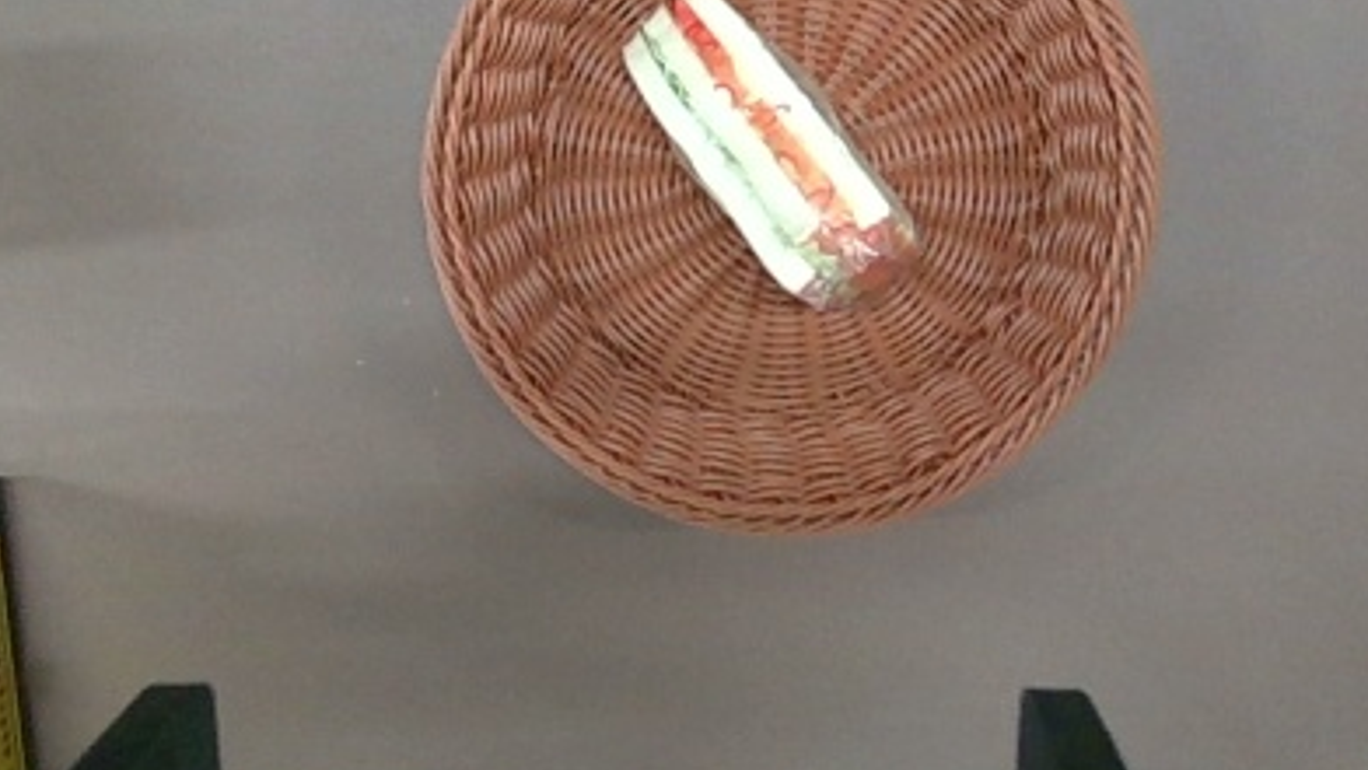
Of the sandwich and the basket at pixel (526, 239), which is physically wider?
The basket

in the image, relative to the sandwich, is the basket at pixel (526, 239) left or right?
Left

